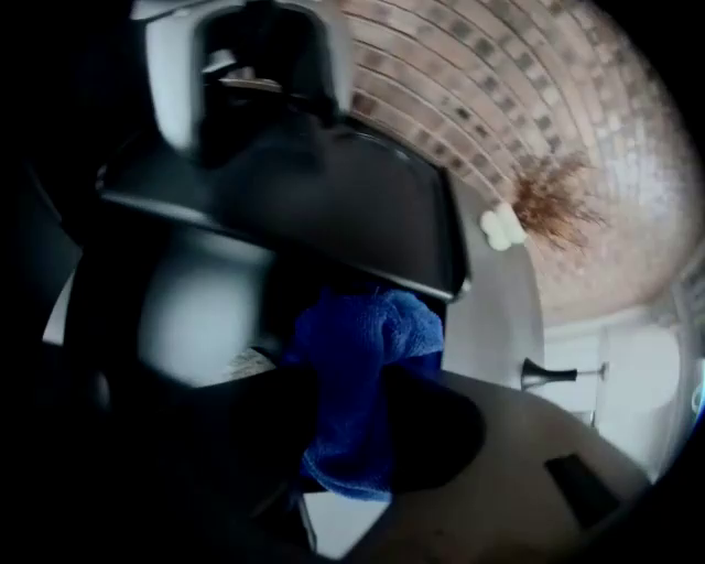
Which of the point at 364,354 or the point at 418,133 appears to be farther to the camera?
the point at 418,133

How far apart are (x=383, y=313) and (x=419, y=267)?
0.039 m

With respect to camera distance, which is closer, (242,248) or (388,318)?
(388,318)

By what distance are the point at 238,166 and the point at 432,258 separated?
134 mm

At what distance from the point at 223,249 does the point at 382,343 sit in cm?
14.3

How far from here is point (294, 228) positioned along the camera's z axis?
7.1cm

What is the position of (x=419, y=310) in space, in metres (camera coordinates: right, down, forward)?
(0.041, 0.019, 0.099)

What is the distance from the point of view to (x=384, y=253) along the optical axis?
0.093 metres

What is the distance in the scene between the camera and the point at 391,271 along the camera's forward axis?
0.099 meters

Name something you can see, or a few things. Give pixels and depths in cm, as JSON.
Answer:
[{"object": "bunched blue cloth", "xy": [362, 342], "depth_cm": 8.0}, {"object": "tray", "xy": [296, 186], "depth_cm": 7.8}]

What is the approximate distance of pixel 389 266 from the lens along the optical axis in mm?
100

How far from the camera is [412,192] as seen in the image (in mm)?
124

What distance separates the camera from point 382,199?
9.8 centimetres

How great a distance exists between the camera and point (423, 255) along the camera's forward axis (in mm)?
111

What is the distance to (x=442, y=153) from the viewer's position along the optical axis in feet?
1.346

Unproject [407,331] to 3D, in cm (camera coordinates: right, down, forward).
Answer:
(3.1, 2.9, 9.0)

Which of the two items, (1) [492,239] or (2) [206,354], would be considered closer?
(2) [206,354]

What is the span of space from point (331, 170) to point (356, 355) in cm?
10.6
